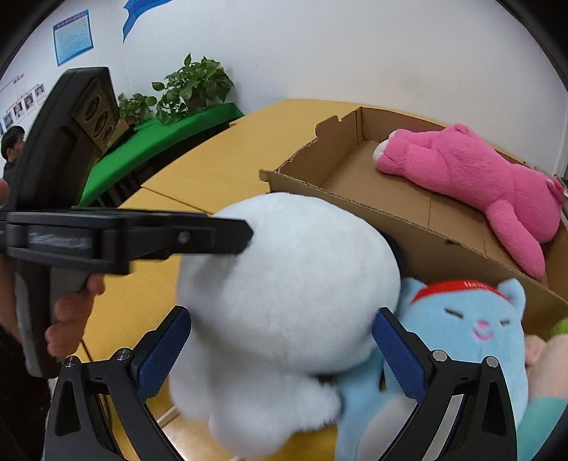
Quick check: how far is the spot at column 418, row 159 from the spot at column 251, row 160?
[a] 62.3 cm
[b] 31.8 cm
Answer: b
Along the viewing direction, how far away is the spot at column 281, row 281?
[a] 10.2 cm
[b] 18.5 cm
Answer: a
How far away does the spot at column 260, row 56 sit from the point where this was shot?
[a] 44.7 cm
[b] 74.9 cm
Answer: b
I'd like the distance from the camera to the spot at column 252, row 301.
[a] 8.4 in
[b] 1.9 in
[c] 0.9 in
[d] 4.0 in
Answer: d
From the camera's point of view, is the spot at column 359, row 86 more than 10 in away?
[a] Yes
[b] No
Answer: a
